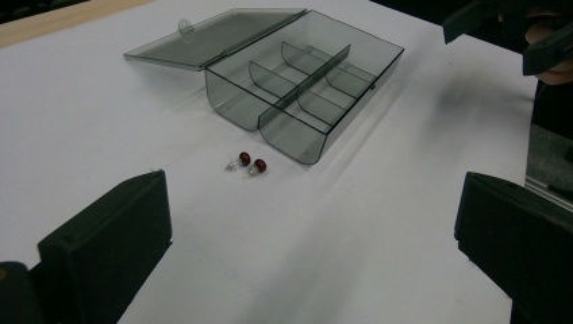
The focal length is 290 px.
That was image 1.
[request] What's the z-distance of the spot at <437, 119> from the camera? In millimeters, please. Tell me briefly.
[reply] Close to 323 mm.
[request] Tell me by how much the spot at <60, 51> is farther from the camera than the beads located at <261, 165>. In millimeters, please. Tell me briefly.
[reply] Around 73 mm, I think.
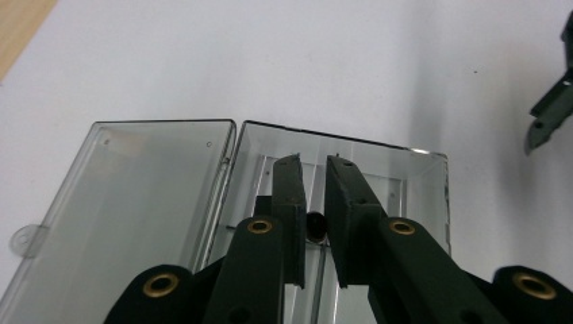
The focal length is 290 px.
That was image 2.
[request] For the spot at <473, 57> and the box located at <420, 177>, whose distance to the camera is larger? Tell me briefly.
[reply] The spot at <473, 57>, by depth.
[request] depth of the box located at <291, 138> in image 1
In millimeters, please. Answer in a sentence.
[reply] That's 240 mm.
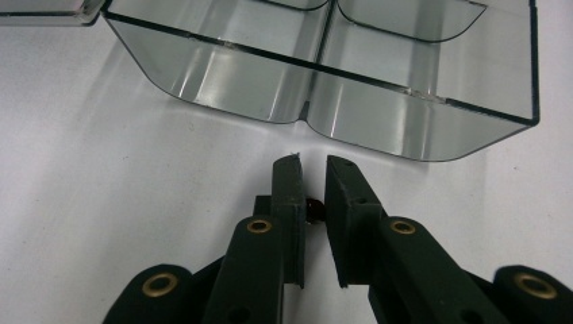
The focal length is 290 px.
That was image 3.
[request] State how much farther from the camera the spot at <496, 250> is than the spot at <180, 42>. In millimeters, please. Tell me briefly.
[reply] Around 35 mm, I think.
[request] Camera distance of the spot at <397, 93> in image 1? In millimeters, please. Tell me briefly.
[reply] Depth: 344 mm.
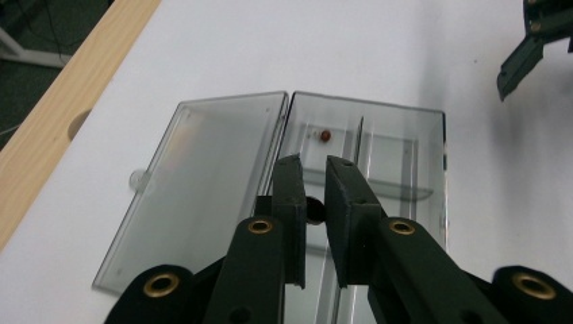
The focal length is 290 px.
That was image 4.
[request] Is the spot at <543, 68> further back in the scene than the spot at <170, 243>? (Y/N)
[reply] Y
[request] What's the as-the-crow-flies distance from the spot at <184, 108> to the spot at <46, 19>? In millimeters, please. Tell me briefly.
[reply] 1627 mm
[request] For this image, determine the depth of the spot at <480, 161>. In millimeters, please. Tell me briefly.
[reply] Approximately 258 mm.
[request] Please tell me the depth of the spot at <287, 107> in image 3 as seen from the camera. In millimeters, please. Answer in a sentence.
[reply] I'd estimate 105 mm.
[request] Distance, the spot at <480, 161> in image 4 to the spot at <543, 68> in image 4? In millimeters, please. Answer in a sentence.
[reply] I'd say 141 mm.
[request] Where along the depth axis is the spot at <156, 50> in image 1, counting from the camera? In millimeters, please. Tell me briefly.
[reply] Looks like 336 mm.
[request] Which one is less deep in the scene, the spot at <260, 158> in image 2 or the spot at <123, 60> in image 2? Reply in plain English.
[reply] The spot at <260, 158> in image 2, by the look of it.
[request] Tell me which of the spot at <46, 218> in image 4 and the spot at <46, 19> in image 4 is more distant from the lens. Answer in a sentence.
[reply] The farther one is the spot at <46, 19> in image 4.
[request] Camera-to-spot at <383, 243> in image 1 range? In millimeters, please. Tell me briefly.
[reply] Estimated at 219 mm.
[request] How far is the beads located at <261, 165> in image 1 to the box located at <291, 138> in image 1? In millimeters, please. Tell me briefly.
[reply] Just about 33 mm.
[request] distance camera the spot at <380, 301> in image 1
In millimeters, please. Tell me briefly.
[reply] Approximately 192 mm.
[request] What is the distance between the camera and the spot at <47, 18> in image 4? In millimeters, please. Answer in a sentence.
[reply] It's about 1396 mm away.
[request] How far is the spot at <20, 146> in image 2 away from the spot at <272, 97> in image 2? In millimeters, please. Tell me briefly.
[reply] About 194 mm.
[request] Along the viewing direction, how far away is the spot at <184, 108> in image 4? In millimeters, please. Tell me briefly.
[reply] Around 303 mm.
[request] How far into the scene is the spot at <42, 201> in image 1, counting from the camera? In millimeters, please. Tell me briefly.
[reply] 205 mm or so.
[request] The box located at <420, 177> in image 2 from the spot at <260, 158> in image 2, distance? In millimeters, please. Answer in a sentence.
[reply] My estimate is 114 mm.
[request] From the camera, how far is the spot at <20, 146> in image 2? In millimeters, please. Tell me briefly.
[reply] Depth: 219 mm.
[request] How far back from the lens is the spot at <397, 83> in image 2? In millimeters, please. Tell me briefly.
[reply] 245 mm.
